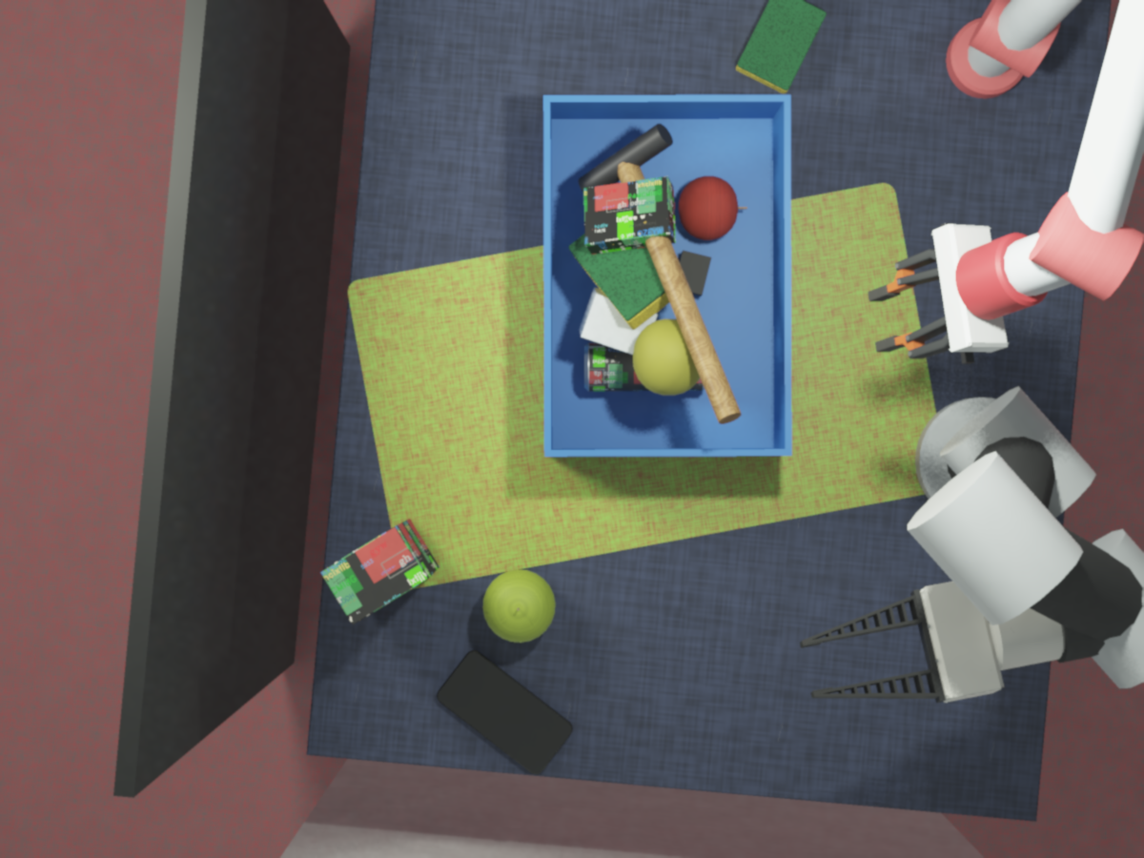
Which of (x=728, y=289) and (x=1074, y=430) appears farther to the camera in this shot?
(x=1074, y=430)

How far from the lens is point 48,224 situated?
3073 millimetres

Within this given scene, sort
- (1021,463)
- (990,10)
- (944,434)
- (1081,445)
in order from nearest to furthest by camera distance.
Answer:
(1021,463) < (990,10) < (944,434) < (1081,445)

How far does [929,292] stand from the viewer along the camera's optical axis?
2215 millimetres

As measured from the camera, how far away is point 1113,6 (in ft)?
10.084

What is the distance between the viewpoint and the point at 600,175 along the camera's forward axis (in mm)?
2118

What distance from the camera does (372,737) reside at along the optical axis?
2214 mm

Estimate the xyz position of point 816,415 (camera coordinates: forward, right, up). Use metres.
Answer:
(2.214, 0.272, 0.015)

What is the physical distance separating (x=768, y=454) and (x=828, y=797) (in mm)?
410

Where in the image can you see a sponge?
[781,43]

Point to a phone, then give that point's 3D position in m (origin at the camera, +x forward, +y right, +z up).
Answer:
(504,712), at (2.206, -0.075, -0.315)

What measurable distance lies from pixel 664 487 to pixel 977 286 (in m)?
0.577

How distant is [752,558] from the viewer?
221.5 centimetres

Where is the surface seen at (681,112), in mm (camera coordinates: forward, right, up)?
(2169, 119, 345)

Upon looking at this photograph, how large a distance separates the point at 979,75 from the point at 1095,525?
1103 millimetres

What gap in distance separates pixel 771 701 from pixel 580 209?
58.7cm

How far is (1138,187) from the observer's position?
307.3cm

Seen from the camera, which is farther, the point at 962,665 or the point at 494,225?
the point at 494,225

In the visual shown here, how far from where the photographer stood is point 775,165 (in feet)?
7.162
